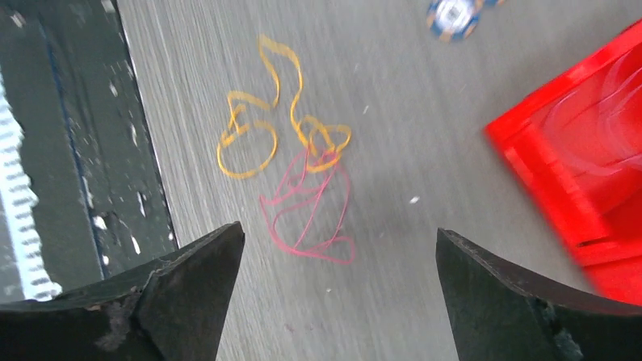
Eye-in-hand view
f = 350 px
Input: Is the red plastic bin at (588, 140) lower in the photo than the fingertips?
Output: no
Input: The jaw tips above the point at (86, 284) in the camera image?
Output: yes
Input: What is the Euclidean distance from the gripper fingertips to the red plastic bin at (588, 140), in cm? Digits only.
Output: 23.5
